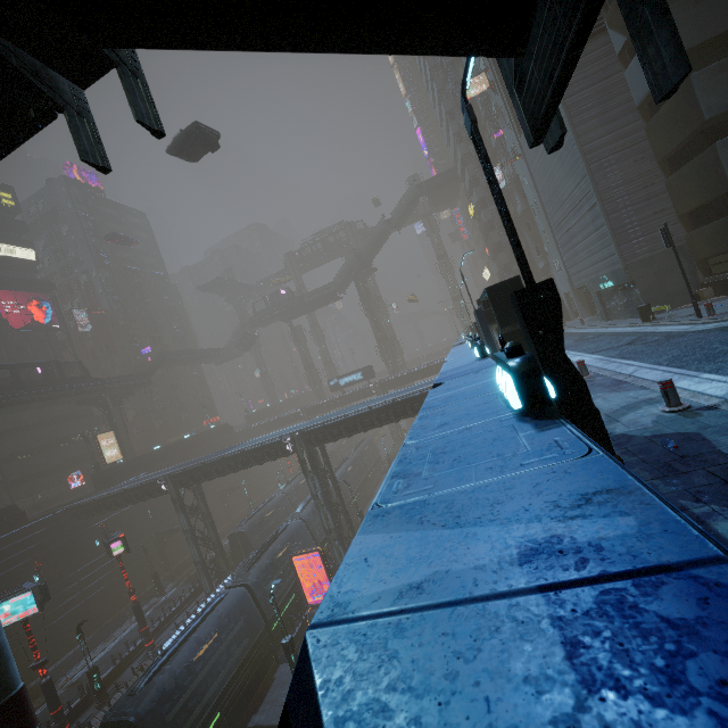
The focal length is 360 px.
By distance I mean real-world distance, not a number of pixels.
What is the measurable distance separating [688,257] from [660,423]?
60.1ft

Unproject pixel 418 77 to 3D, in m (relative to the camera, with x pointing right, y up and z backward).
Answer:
(11.36, 60.12, -76.50)

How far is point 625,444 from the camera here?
6.19 m

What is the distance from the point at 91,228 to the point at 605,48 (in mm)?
73766

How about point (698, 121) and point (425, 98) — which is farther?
point (425, 98)

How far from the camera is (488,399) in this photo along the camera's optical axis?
368cm

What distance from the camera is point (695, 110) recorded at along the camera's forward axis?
15562mm

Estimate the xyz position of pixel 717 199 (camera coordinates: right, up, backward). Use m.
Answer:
(16.28, 7.58, -16.78)

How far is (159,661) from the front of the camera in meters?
17.0

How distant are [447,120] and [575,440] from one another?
5819 cm

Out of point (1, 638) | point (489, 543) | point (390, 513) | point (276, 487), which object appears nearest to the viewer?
point (489, 543)

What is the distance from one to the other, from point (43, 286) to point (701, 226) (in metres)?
71.0

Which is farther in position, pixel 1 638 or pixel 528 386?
pixel 1 638

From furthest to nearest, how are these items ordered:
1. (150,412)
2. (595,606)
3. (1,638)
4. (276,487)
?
(276,487)
(150,412)
(1,638)
(595,606)

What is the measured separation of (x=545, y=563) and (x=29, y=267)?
72.0 meters

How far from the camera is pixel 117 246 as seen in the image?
6806cm

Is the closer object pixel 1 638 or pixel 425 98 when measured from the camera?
pixel 1 638

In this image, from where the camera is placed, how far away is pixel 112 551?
26641 mm

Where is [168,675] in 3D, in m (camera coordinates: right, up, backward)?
(-9.71, -15.48, -18.11)

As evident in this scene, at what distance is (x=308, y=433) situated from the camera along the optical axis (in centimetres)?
2859

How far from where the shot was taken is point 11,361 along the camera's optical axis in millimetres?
44125

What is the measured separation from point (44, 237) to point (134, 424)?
35588mm

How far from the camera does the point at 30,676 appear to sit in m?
29.9
